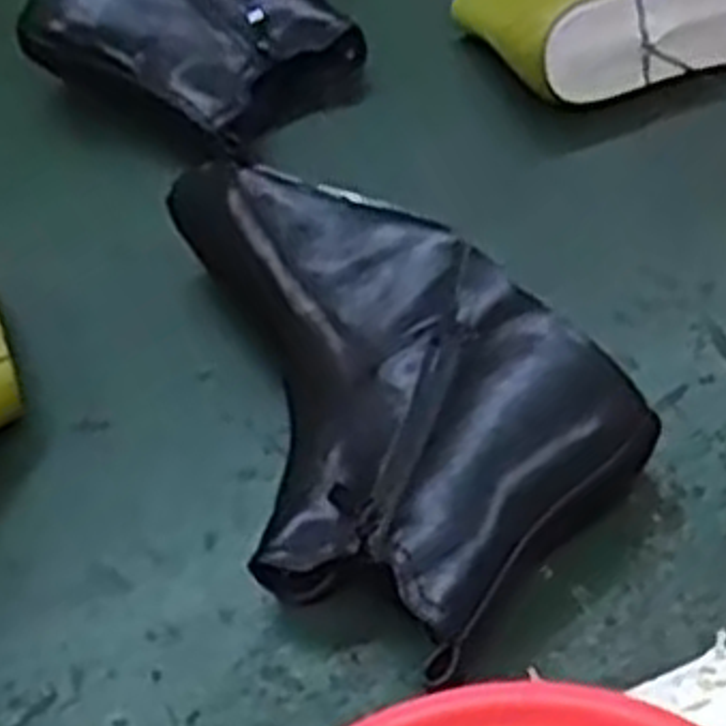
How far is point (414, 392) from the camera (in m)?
0.546
